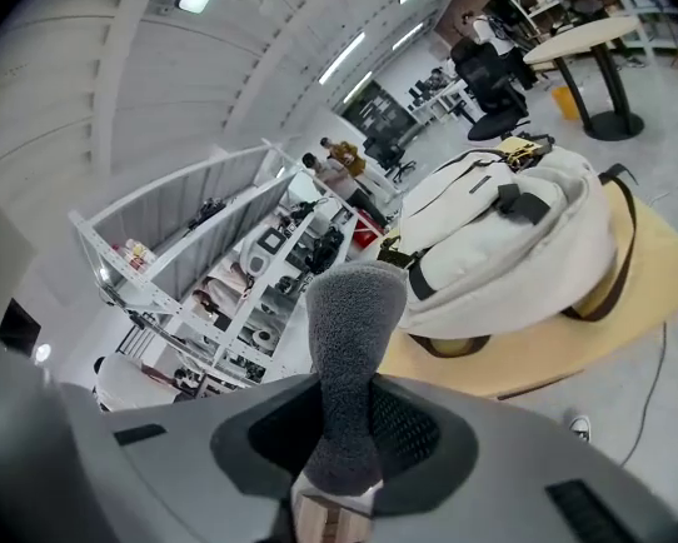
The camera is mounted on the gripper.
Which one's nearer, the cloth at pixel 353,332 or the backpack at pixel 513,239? The cloth.
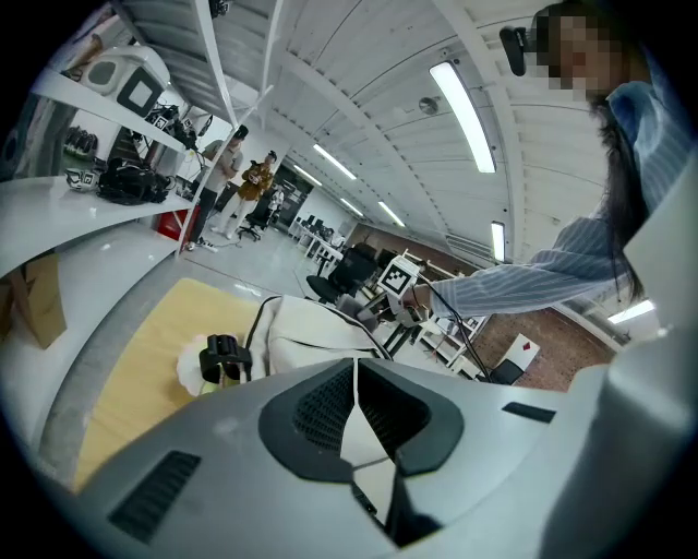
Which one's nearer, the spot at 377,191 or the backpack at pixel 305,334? The backpack at pixel 305,334.
